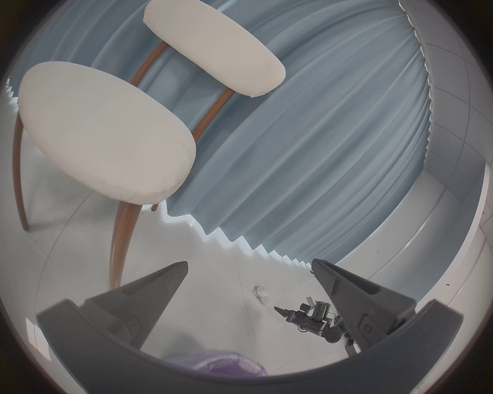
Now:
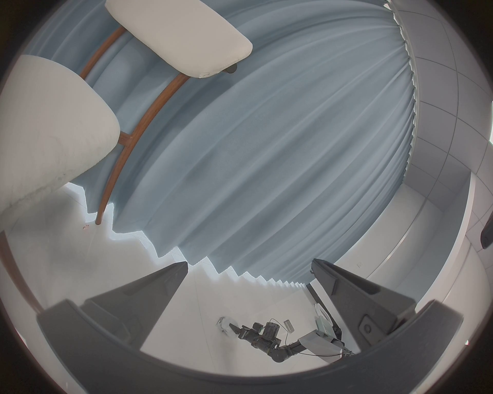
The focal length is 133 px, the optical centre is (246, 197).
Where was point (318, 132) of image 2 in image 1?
[336, 126]
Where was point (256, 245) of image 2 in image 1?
[285, 224]
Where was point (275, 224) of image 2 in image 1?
[301, 205]
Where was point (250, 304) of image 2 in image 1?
[278, 278]
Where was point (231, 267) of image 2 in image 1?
[261, 245]
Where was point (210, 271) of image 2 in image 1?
[245, 248]
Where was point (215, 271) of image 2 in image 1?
[249, 247]
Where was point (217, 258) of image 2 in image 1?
[251, 236]
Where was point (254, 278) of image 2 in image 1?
[281, 257]
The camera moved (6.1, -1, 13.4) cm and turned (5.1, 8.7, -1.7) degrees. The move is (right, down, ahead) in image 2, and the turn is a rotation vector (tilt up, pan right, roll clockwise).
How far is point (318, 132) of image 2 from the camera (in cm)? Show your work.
In image 1: (336, 126)
Lens distortion: too large to triangulate
Depth ≈ 50.2 cm
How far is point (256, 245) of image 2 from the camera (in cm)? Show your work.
In image 1: (285, 224)
Lens distortion: small
Corrected for the turn = (285, 224) rotated by (-5.1, -8.7, 1.7) degrees = (263, 236)
Shift in y = 236 - 245 = -9 px, too small to triangulate
Depth ≈ 70.1 cm
